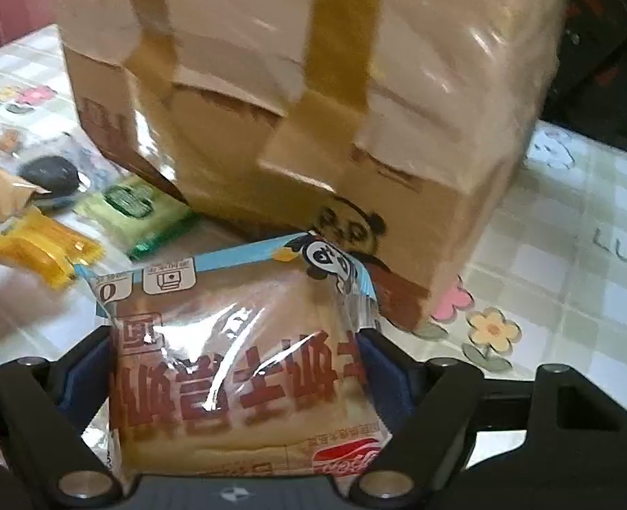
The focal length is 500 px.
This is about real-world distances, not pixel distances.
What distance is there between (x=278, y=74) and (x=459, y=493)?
18.1cm

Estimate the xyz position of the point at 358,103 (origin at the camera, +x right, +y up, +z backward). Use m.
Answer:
(0.018, 0.057, -0.190)

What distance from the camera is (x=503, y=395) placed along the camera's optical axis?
88 mm

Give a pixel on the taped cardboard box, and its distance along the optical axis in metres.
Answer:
(294,31), 0.185 metres

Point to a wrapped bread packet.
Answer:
(239, 375)

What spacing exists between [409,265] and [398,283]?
1.3 centimetres

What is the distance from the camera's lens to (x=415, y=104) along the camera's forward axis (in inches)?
6.99

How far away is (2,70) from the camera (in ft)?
1.538

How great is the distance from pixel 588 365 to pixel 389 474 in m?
0.230

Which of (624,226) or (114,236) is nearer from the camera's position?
(114,236)

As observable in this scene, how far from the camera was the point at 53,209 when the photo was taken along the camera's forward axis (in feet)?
1.017

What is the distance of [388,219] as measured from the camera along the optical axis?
0.220 metres

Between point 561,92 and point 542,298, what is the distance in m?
1.228

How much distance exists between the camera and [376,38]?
0.169 m

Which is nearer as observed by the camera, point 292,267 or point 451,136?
point 292,267

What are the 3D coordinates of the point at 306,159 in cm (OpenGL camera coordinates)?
(-0.2, 3.4, -18.0)

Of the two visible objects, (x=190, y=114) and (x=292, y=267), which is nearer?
(x=292, y=267)

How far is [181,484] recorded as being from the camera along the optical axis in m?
0.058

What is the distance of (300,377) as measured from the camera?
0.401 ft
